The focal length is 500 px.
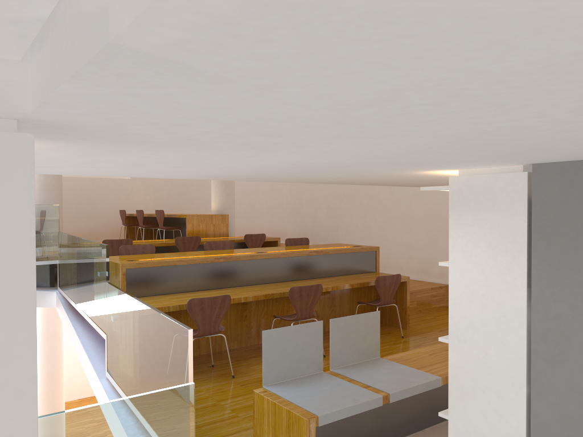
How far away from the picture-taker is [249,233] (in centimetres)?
1145

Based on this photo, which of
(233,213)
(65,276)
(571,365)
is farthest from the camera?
(233,213)

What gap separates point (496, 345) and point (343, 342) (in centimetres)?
148

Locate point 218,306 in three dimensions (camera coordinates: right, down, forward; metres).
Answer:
(-0.59, 0.71, 4.05)

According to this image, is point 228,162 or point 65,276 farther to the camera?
point 65,276

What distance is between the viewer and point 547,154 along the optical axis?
153 centimetres

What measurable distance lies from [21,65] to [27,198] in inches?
8.9

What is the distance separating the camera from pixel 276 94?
0.72 m

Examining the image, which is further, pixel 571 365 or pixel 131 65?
pixel 571 365

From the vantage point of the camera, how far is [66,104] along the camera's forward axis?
0.78 meters

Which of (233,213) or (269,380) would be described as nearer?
(269,380)

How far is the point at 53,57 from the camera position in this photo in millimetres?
696

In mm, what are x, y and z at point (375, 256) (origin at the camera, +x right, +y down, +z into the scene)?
(1035, 474, 6225)

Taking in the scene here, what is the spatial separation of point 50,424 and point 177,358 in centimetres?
72

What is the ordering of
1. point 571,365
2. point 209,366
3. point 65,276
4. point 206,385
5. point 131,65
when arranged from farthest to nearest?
point 65,276
point 209,366
point 206,385
point 571,365
point 131,65

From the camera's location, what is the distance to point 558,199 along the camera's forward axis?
1.77m

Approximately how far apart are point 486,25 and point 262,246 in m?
8.23

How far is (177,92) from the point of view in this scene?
701 mm

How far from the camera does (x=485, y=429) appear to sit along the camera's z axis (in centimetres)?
202

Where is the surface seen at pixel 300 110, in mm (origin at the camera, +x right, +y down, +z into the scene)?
(15, -178, 830)

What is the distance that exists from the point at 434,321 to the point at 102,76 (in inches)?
240

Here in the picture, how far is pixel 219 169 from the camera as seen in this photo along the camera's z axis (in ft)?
6.84

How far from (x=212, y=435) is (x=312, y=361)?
0.76 meters
